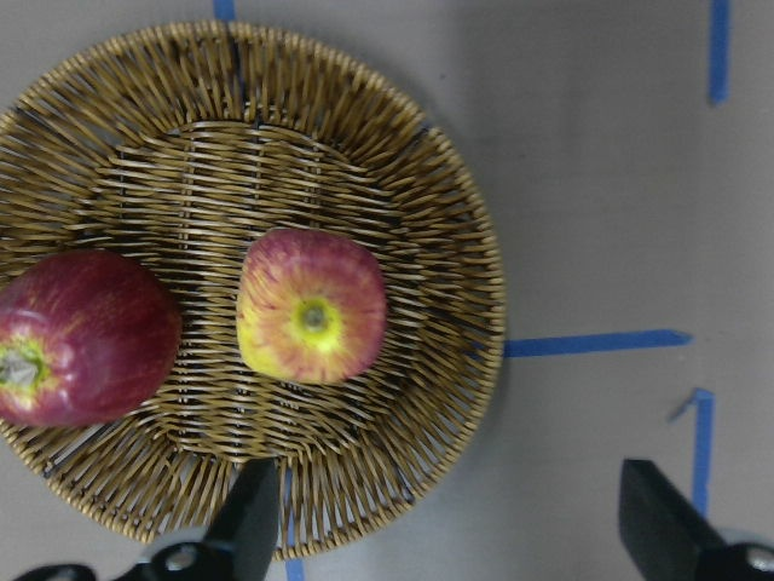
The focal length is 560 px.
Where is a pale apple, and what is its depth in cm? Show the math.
Pixel: (310, 303)
Edge pixels: (312, 230), (312, 383)
Span in pixels = 383 − 230 = 153 px
True span ≈ 6.3 cm
Distance = focal length × true span / span in pixels = 560 × 6.3 / 153 = 23.1 cm
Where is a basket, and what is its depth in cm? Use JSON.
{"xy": [173, 142], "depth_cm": 27.0}
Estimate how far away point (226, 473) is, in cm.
30.0
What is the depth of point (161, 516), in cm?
28.2
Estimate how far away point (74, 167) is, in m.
0.264
